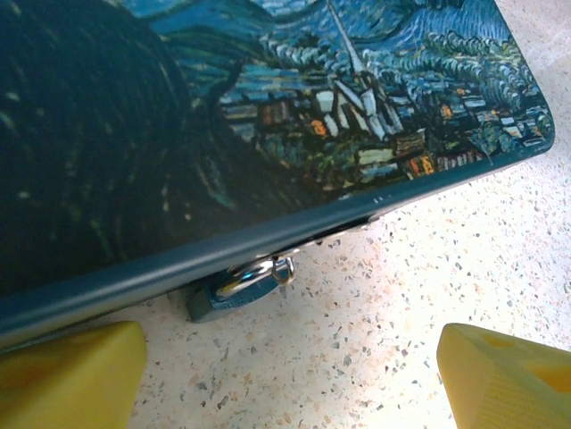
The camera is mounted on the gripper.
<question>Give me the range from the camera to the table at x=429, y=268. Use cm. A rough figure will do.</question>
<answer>Approximately 16 cm</answer>
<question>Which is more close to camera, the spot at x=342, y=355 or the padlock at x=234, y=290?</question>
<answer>The padlock at x=234, y=290</answer>
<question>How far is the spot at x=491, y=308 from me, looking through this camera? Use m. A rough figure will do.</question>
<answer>Approximately 0.18 m</answer>
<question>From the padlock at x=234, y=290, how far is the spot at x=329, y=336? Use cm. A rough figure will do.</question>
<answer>Approximately 5 cm</answer>
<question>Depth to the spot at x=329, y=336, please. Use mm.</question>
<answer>Approximately 128 mm</answer>
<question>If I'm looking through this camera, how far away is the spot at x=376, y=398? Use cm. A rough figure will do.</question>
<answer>Approximately 13 cm</answer>
